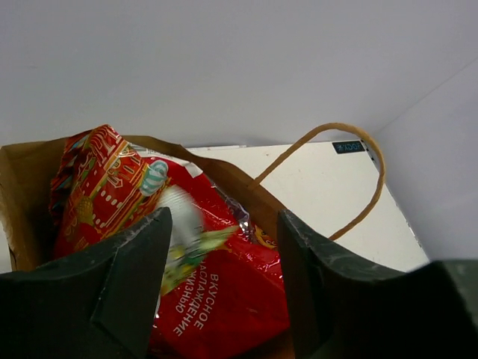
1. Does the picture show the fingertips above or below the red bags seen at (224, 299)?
above
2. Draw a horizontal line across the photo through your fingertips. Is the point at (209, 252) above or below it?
below
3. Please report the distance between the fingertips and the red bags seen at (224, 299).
about 4.1 inches
